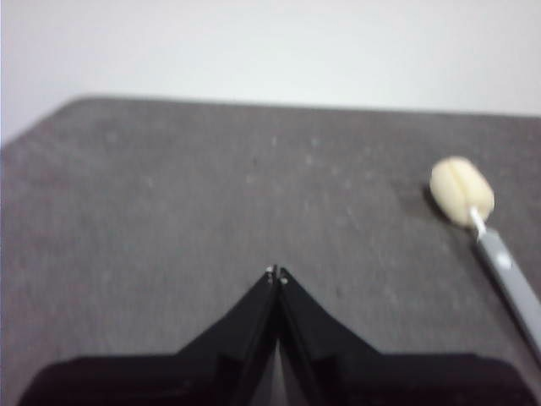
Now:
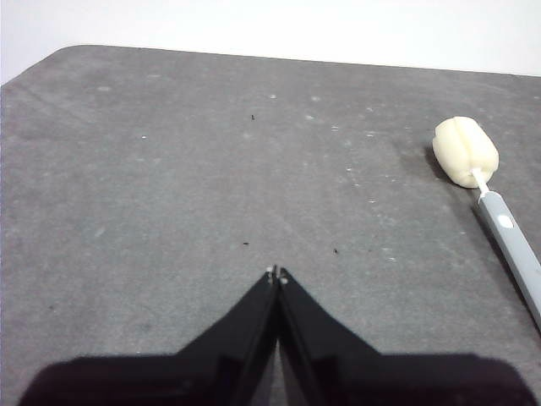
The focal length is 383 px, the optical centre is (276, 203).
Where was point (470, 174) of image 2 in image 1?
[467, 214]
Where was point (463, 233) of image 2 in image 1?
[463, 272]
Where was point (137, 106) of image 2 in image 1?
[144, 153]
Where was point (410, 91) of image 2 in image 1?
[407, 134]
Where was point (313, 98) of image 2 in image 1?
[313, 142]
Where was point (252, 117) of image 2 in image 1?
[254, 161]
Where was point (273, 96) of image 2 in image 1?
[274, 141]
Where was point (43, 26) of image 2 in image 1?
[57, 79]
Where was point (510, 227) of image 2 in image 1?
[509, 266]
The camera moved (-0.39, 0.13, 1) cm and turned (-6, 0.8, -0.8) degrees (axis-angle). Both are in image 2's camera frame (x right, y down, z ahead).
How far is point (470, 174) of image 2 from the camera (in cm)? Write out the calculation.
In image 1: (467, 214)
Lens distortion: small
Without the rotation = (467, 214) rotated by (6, -0.8, 0.8) degrees = (461, 177)
Shift in x = 461 − 470 = -9 px, too small to triangulate
Depth by eye ≈ 38.2 cm
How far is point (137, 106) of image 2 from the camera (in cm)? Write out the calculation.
In image 1: (144, 153)
Lens distortion: small
Without the rotation = (144, 153) rotated by (6, -0.8, 0.8) degrees = (136, 109)
Shift in y = 109 − 106 = 3 px, too small to triangulate
Depth by eye ≈ 49.1 cm
